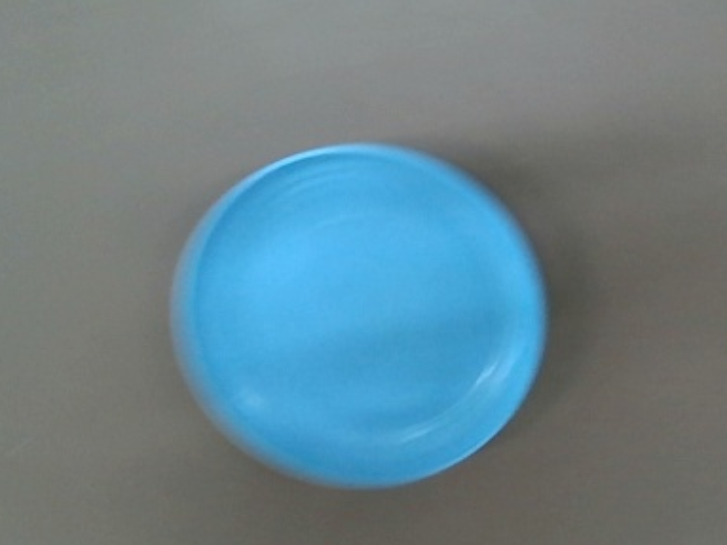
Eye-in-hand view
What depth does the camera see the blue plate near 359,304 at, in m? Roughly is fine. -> around 0.42 meters
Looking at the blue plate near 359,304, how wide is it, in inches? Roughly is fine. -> around 8 inches
